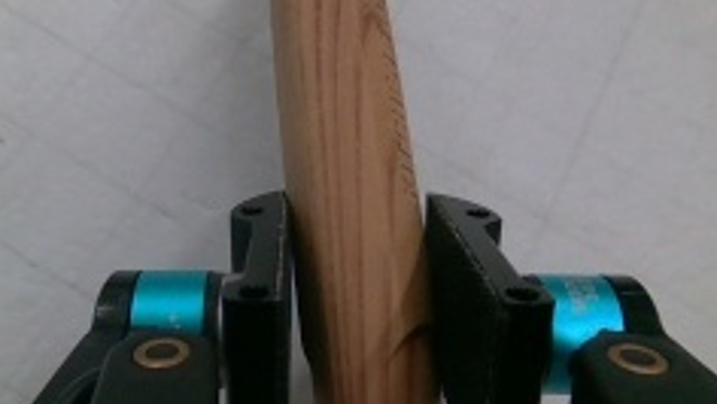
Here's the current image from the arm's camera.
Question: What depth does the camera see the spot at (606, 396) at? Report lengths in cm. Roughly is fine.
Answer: 6

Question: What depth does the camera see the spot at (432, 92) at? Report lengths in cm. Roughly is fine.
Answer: 14

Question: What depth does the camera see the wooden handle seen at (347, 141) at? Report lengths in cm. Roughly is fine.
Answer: 8

